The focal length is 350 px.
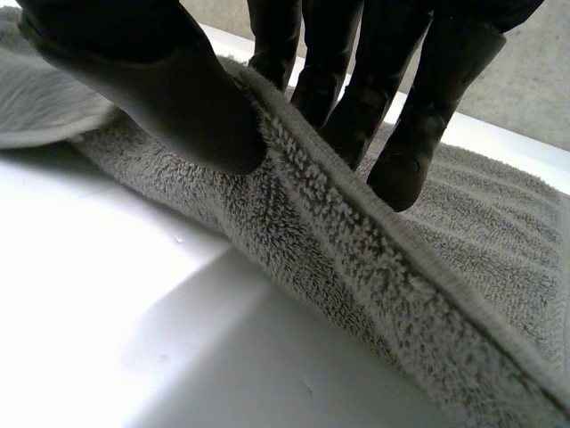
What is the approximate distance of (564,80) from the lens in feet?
1.777

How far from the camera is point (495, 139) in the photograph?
21.78 inches

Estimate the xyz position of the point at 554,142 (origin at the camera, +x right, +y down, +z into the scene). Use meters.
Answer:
(0.452, -0.114, 0.575)

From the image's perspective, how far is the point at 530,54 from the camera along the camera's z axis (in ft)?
1.809

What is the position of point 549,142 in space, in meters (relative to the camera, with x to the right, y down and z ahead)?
(0.447, -0.115, 0.579)

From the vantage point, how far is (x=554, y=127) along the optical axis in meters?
0.569

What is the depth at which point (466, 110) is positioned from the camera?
0.625 metres

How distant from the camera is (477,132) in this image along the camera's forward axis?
1.853ft

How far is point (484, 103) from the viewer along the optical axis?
608mm

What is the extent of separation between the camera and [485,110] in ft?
1.998

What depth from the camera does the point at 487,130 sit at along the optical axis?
0.582m

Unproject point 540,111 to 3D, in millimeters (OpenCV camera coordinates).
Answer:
(425, -163, 571)
